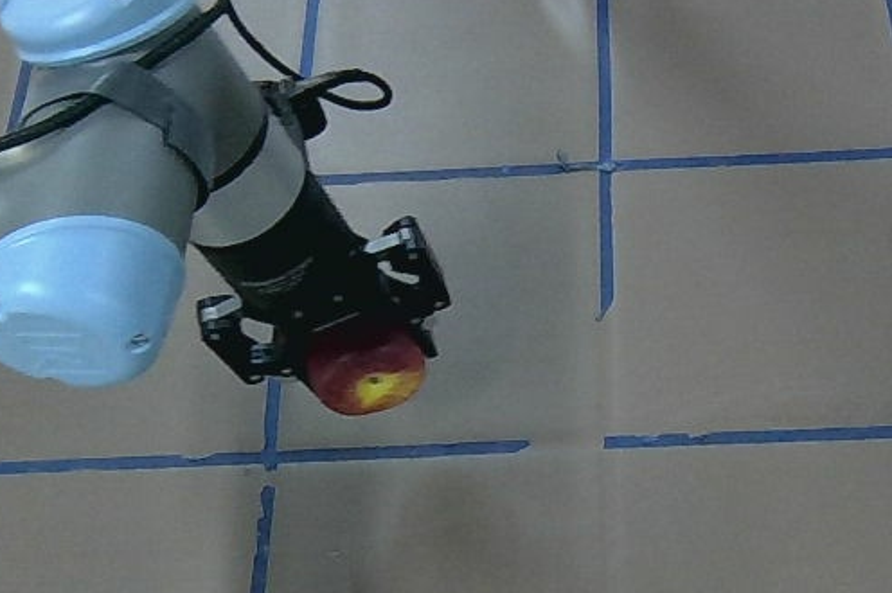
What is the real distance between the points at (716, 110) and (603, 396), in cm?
26.8
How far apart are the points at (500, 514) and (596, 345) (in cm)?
14.6
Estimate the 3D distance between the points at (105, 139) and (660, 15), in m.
0.640
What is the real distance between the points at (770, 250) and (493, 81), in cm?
27.5
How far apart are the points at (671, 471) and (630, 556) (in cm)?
6.8
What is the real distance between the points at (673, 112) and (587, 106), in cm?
6.9
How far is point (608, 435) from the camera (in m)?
0.885
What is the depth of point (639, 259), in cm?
94.5
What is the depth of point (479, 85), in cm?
102.7
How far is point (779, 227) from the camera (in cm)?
94.9
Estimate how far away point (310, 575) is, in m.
0.857
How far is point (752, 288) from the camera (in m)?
0.932
